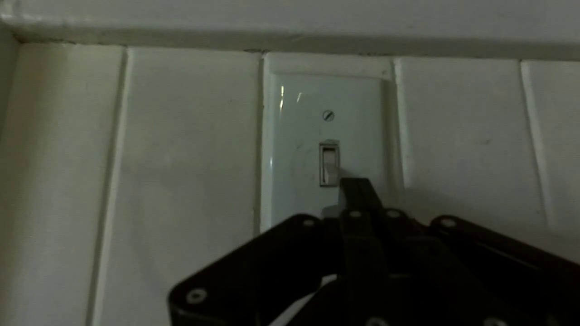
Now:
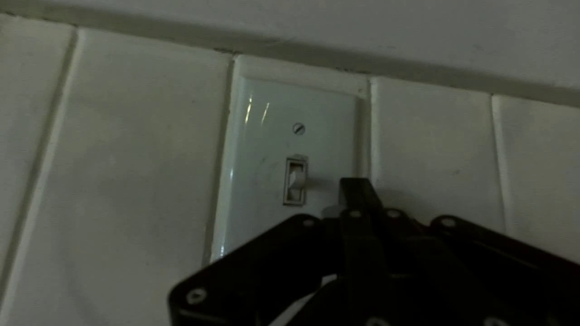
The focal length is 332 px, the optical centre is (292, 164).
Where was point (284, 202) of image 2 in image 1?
[321, 184]
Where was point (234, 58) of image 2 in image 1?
[263, 56]
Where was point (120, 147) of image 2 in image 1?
[173, 148]
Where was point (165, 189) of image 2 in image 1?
[215, 180]
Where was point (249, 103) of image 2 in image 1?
[281, 97]
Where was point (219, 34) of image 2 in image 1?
[248, 36]
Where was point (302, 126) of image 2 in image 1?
[331, 112]
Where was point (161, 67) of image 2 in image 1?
[200, 73]
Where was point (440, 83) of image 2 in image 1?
[464, 56]
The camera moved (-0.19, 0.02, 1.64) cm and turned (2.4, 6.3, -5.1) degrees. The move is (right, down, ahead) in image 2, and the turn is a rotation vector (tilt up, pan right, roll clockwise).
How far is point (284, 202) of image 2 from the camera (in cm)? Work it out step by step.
In image 1: (321, 184)
Lens distortion: small
Without the rotation = (321, 184) rotated by (-2.4, -6.3, 5.1) degrees = (282, 199)
Parallax in y = 199 − 202 = -3 px, too small to triangulate
Depth by eye ≈ 17.0 cm
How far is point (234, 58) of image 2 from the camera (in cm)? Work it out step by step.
In image 1: (263, 56)
Lens distortion: small
Without the rotation = (263, 56) rotated by (-2.4, -6.3, 5.1) degrees = (236, 66)
Parallax in y = 66 − 58 = 8 px, too small to triangulate
Depth by eye ≈ 19.0 cm
